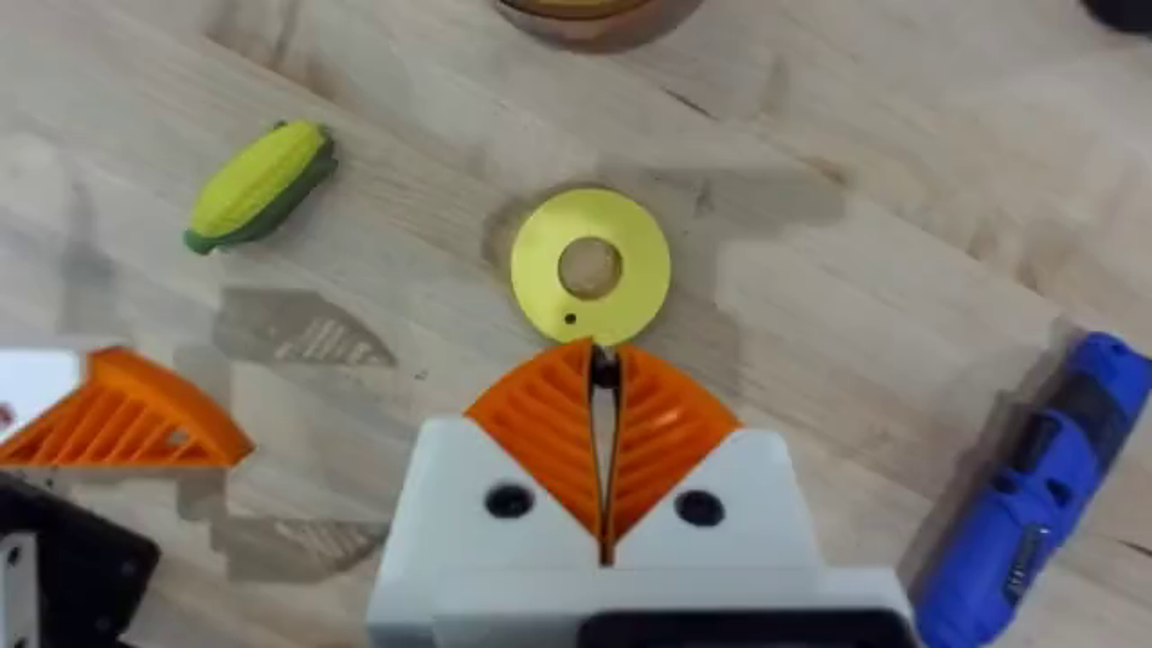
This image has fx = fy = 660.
Tell me the actual length of the vegetable. Report lengths in cm. Leave out the unit.
Answer: 9.5
